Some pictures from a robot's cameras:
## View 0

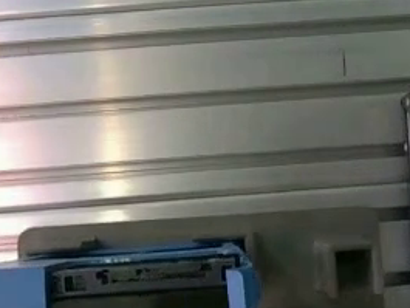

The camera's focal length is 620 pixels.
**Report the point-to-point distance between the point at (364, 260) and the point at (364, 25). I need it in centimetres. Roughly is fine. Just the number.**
15

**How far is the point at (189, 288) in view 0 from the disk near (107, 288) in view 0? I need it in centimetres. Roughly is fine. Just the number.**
3

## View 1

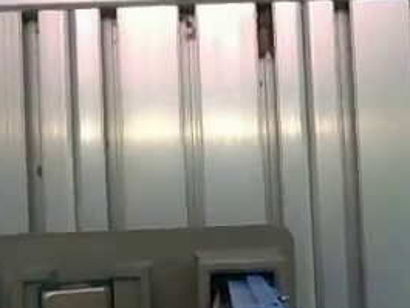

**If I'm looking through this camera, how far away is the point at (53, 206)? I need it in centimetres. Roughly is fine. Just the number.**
31

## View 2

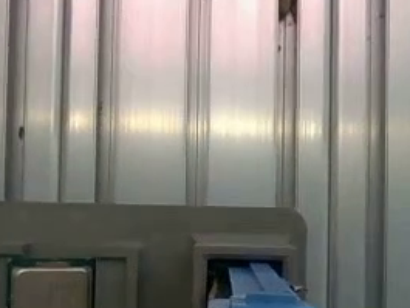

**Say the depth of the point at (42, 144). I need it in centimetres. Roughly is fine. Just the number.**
28

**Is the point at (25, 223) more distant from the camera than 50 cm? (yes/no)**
no

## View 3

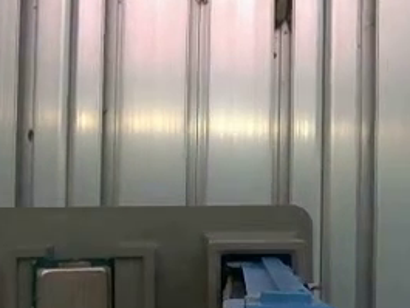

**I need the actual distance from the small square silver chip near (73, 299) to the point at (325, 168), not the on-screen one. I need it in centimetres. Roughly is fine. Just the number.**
13

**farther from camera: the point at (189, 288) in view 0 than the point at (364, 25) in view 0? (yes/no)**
no

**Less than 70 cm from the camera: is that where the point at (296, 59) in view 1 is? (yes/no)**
yes

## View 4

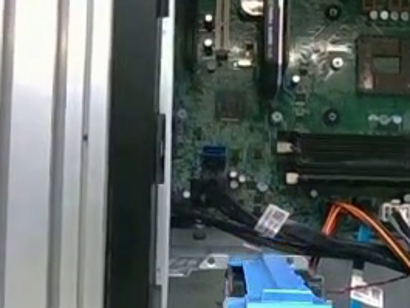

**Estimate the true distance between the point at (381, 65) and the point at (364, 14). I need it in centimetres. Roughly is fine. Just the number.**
4

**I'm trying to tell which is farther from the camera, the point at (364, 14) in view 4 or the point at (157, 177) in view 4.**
point at (364, 14) in view 4

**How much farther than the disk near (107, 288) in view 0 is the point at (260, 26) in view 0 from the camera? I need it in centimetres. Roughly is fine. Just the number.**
17

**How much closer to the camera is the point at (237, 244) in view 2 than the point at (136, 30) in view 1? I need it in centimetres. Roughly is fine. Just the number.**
8

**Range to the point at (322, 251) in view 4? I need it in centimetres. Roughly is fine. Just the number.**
36

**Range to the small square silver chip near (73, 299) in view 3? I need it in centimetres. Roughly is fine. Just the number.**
27

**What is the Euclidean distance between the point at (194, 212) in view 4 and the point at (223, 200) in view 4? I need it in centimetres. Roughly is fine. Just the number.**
2

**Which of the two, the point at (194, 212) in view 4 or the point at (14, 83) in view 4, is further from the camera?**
point at (14, 83) in view 4

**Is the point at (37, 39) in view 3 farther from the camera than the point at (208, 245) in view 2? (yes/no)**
yes

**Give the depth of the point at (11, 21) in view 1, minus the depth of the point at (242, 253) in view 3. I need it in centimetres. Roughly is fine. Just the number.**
7

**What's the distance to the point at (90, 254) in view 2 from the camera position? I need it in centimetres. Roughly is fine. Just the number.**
26

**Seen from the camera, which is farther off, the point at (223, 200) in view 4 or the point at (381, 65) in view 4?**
point at (381, 65) in view 4

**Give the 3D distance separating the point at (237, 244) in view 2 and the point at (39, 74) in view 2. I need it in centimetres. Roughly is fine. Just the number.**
12

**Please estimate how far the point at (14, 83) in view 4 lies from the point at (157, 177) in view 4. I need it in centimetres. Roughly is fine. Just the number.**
23

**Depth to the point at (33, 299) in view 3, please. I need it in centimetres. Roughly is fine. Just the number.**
27

